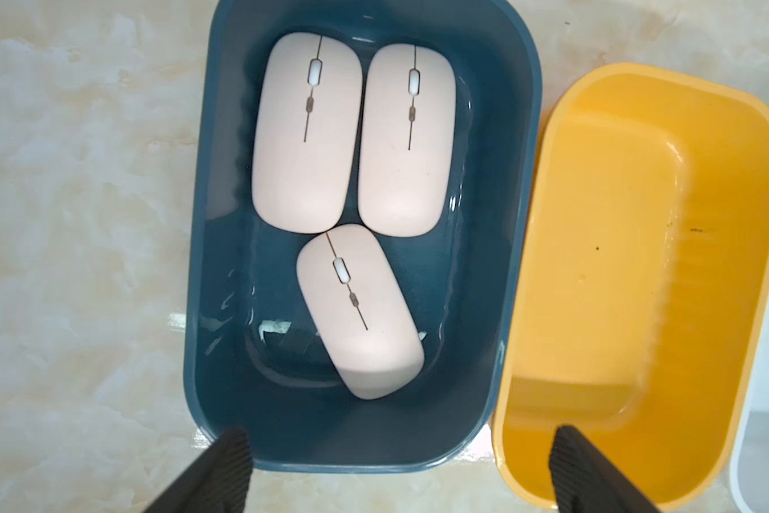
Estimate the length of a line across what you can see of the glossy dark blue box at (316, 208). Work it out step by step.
Actual span: about 16.3 cm
Opposite edges: (194, 196), (523, 230)
Apparent span = sqrt((523 - 194)^2 + (230 - 196)^2) = 331 px
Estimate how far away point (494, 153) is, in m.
0.23
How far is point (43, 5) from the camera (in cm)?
21.7
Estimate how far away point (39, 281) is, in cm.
23.1
